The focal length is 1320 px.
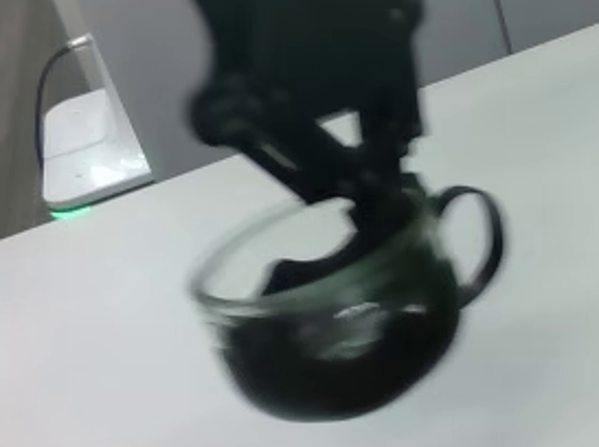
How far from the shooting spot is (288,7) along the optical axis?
1.285 ft

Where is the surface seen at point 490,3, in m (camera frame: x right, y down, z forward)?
(0.132, -0.153, 0.912)

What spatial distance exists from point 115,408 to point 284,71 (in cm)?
22.4

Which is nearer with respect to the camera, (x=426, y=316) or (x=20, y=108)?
(x=426, y=316)

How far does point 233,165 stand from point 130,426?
21.1 cm

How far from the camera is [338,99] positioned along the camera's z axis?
0.406 m

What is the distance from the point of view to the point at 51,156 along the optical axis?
2016mm

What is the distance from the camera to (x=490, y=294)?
0.549m

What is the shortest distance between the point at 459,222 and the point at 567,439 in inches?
6.38

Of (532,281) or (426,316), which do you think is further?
(532,281)

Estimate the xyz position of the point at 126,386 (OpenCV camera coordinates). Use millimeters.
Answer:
(-74, 70, 581)

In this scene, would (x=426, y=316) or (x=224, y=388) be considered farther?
(x=224, y=388)

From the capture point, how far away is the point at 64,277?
2.237 ft

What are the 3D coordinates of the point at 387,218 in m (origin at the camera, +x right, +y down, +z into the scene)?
(0.027, -0.002, 0.416)

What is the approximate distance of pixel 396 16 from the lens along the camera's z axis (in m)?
0.405

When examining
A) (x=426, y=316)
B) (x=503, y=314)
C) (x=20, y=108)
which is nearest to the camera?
(x=426, y=316)

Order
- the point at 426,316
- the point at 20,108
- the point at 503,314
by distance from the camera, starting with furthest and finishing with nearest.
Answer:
the point at 20,108, the point at 503,314, the point at 426,316

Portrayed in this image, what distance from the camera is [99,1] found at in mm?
931

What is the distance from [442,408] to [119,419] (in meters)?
0.143

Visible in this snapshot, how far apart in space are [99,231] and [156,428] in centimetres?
18.9

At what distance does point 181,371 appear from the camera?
577 mm

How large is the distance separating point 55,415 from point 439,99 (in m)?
0.270

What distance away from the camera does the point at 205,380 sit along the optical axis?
1.853 ft
